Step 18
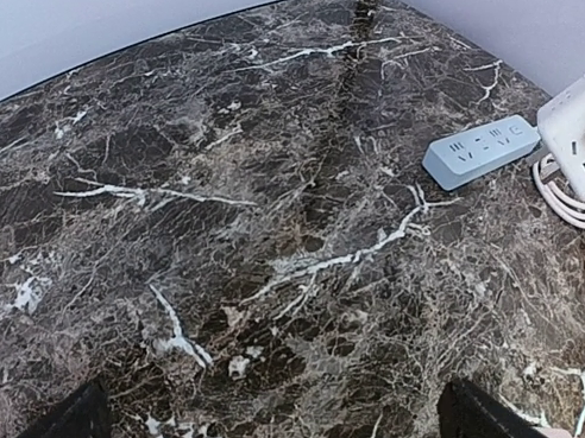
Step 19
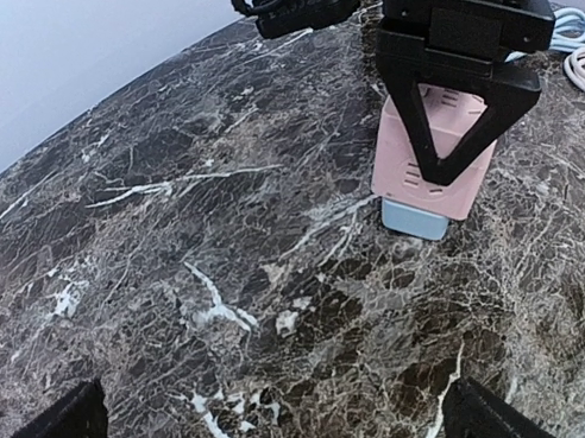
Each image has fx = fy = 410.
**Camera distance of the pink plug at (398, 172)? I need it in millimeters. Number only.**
216

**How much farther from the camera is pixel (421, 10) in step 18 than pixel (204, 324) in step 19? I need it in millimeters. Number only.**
468

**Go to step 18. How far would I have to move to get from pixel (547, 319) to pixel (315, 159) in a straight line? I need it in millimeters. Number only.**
256

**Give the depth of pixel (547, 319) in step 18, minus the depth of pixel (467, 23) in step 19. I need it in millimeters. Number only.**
177

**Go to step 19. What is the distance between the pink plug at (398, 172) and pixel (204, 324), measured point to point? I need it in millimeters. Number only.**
142

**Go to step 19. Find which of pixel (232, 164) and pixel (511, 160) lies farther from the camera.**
pixel (232, 164)

